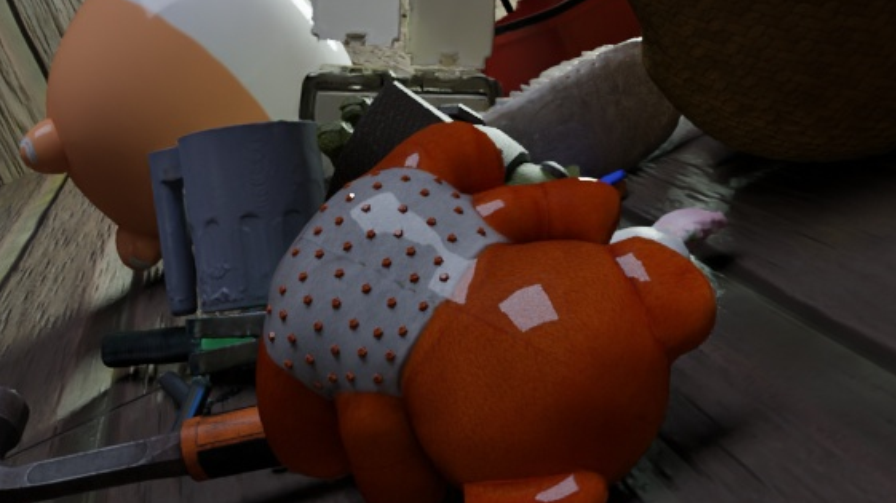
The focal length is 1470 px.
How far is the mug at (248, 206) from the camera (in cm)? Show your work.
Opposite edges: (237, 125), (237, 310)
Actual size ~ 11.1 cm
Apparent size = 310 - 125 = 185 px
Distance from the camera = focal length * actual size / apparent size = 1470 * 11.1 / 185 = 88.2 cm
